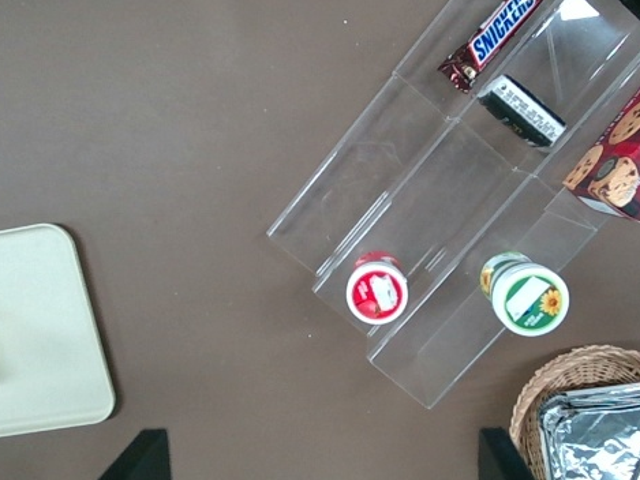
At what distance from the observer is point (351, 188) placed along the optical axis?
0.60 m

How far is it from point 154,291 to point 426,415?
0.35 metres

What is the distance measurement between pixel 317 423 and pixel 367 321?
0.876ft

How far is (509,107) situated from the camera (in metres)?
0.43

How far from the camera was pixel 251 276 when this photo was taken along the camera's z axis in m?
0.64

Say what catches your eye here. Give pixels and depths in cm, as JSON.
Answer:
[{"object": "tray", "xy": [32, 333], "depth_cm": 68.3}]

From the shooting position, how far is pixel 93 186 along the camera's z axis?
0.64 meters

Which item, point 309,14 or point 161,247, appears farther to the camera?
point 161,247

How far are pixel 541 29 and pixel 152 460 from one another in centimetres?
52.1

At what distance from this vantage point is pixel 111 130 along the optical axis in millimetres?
623

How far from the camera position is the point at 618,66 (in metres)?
0.53

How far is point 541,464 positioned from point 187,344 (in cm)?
44.0

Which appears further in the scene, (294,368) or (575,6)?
(294,368)

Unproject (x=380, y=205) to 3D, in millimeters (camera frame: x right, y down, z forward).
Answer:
(67, -39, 601)

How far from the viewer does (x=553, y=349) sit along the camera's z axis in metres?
0.61

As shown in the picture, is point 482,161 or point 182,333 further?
point 182,333

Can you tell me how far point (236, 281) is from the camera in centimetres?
63.8

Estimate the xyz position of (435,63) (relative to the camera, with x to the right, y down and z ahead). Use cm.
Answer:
(12.3, -18.8, 57.0)
